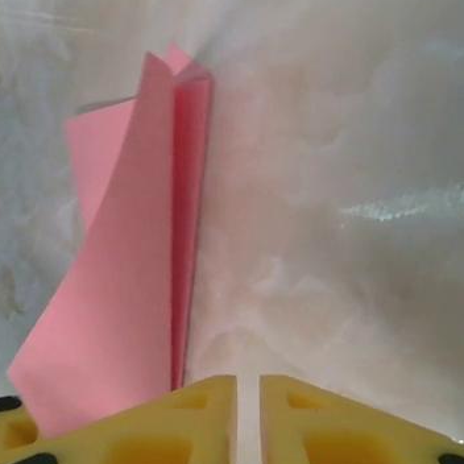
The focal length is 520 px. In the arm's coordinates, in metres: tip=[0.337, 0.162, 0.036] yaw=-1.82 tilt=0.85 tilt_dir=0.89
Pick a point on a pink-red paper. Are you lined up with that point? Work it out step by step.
Pink-red paper: at (104, 349)
Where the gripper would land if lowered straight down: (341, 354)
Error right in the picture ≈ -0.063 m
Error up in the picture ≈ -0.012 m
Picture right, in the arm's axes = (cos(yaw), sin(yaw)) = (cos(-1.82), sin(-1.82)) = (-0.247, -0.969)
Picture up, in the arm's axes = (-sin(yaw), cos(yaw)) = (0.969, -0.247)
Move = error right · picture right + error up · picture up = -0.063 · (-0.247, -0.969) + (-0.012) · (0.969, -0.247) = (0.004, 0.064) m
Target = tip + move = (0.337, 0.162) + (0.004, 0.064) = (0.341, 0.226) m
Distance to move = √(0.004² + 0.064²) = 0.064 m
Lined up (within 0.02 m)? 0.064 ≥ 0.02, so no
